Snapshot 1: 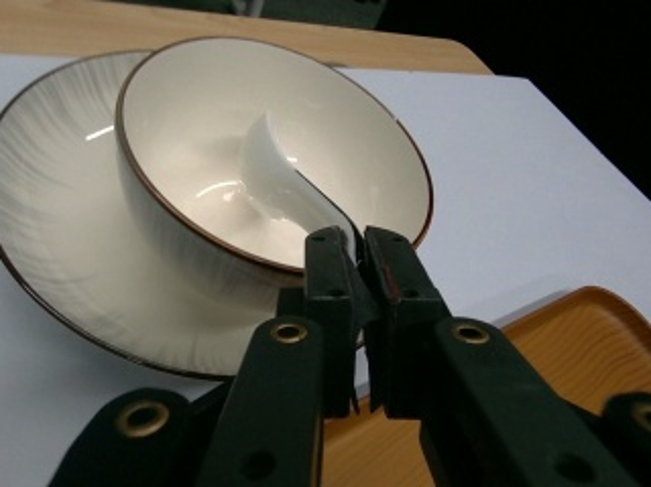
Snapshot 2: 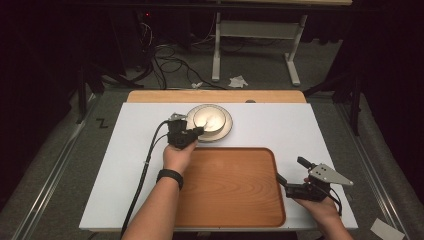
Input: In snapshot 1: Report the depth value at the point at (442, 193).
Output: approx. 31.2 cm
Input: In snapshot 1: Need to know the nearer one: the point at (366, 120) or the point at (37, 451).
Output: the point at (37, 451)
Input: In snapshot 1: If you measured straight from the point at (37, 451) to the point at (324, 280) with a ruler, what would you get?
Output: approx. 10.9 cm
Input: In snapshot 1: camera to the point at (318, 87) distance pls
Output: approx. 20.2 cm
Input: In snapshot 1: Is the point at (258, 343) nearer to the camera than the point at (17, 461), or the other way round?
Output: the point at (258, 343)
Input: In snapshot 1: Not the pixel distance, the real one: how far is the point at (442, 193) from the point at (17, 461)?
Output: approx. 27.3 cm
